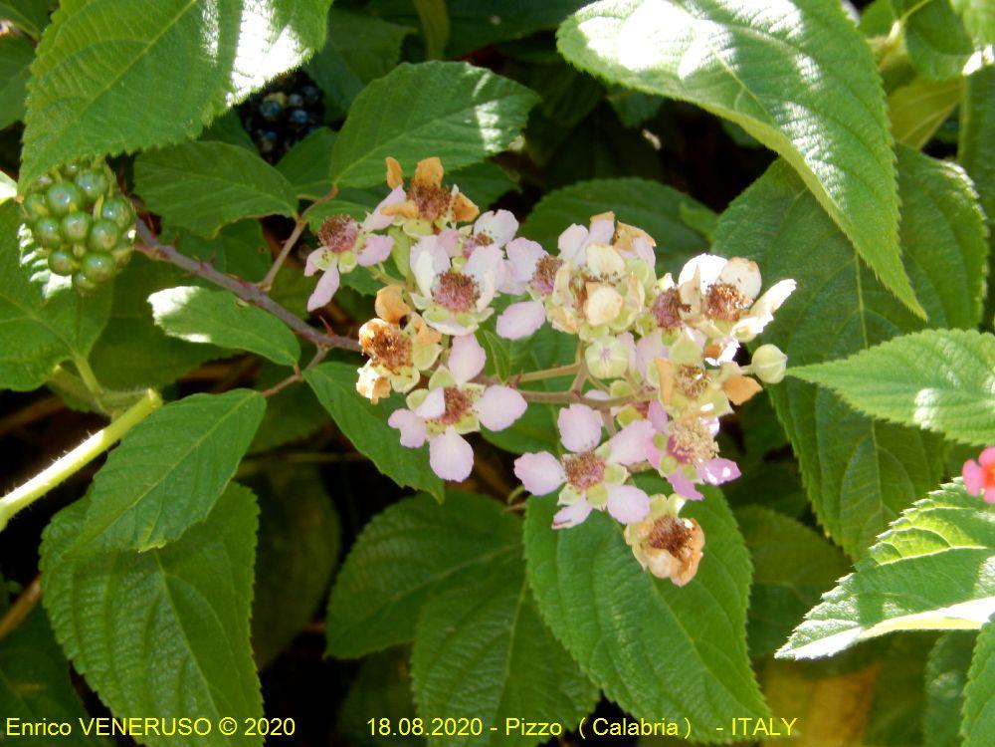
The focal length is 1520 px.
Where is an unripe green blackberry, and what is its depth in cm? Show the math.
Location: (81, 223)
Endpoints: (62, 167), (101, 284)
Size in pixels = √((101 - 62)² + (284 - 167)²) = 123 px
Real size ≈ 2.1 cm
Distance from the camera = focal length × real size / size in pixels = 1520 × 2.1 / 123 = 26.0 cm
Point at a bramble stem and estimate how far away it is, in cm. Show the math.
Location: (238, 289)
Endpoints: (138, 235), (357, 351)
Size in pixels = √((357 - 138)² + (351 - 235)²) = 248 px
Real size ≈ 4.4 cm
Distance from the camera = focal length × real size / size in pixels = 1520 × 4.4 / 248 = 27.0 cm
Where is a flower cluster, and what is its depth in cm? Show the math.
Location: (617, 362)
Endpoints: (318, 234), (736, 469)
Size in pixels = √((736 - 318)² + (469 - 234)²) = 480 px
Real size ≈ 7.6 cm
Distance from the camera = focal length × real size / size in pixels = 1520 × 7.6 / 480 = 24.1 cm
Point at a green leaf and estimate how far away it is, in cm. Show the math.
Location: (853, 324)
Endpoints: (853, 554), (900, 147)
Size in pixels = √((900 - 853)² + (554 - 147)²) = 410 px
Real size ≈ 7.7 cm
Distance from the camera = focal length × real size / size in pixels = 1520 × 7.7 / 410 = 28.5 cm
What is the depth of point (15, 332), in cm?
28.4
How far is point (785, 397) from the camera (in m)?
0.283
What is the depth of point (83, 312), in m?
0.286
